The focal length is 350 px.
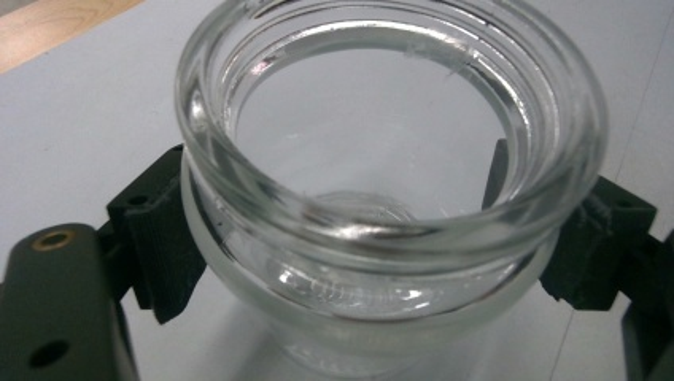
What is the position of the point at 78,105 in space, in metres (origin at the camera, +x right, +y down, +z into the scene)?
(-0.138, -0.046, 0.183)

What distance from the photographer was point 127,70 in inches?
7.81

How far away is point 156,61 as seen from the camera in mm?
203

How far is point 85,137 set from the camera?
17.1 centimetres

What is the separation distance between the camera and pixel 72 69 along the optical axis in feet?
0.647

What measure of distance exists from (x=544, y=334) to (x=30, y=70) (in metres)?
0.288

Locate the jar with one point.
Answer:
(382,269)

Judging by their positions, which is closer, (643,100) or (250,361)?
(250,361)

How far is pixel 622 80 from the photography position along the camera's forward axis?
0.680 feet

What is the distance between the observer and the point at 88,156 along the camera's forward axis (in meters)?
0.165

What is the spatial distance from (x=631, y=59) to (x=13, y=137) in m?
0.356

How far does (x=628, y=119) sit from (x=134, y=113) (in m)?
0.269

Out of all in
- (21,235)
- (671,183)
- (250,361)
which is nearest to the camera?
(250,361)

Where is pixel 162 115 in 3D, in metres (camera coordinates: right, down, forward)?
(-0.092, -0.040, 0.181)

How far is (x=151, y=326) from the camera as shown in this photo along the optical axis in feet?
0.412

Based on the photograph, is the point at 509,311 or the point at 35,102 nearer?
the point at 509,311

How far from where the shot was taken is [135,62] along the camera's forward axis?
0.662 ft

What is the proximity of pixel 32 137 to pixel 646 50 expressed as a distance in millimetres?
363
